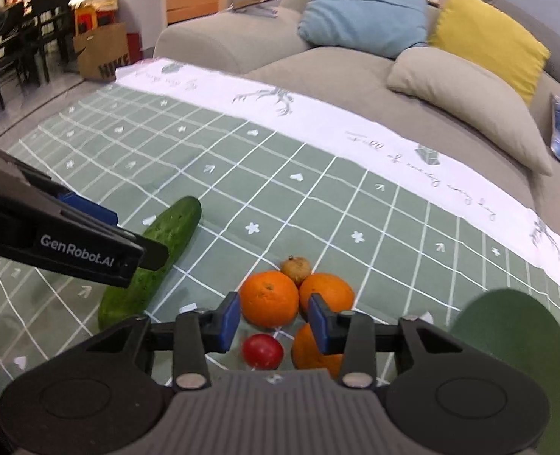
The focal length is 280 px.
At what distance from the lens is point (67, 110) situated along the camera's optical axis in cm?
41.8

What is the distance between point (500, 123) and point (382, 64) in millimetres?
390

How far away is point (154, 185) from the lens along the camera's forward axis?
30.2 centimetres

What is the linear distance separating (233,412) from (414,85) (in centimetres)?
65.8

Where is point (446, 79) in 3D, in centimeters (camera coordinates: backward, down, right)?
(-49.3, -33.5, 37.5)

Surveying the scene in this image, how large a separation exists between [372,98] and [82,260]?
57.8 centimetres

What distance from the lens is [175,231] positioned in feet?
0.76

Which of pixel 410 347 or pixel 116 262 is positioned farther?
pixel 116 262

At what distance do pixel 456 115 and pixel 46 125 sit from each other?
2.805ft

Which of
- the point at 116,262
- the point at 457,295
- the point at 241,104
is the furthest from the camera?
the point at 241,104

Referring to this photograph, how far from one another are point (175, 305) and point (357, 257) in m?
0.17

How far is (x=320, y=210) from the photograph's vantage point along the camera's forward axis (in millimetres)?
305

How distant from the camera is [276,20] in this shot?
2.413 feet

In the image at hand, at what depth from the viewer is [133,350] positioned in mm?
67

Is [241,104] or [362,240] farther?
[241,104]

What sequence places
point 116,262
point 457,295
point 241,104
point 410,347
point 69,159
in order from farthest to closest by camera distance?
point 241,104 > point 69,159 > point 457,295 > point 116,262 > point 410,347

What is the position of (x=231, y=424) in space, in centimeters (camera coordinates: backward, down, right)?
(-4.0, 3.4, -0.8)

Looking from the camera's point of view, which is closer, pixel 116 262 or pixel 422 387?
pixel 422 387

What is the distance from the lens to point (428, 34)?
0.72 meters

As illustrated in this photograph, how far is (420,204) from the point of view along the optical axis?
1.097 feet

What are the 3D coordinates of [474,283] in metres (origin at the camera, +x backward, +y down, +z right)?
(-0.263, 0.062, 0.221)

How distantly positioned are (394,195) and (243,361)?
264 millimetres

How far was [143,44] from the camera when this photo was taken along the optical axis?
5.388 ft
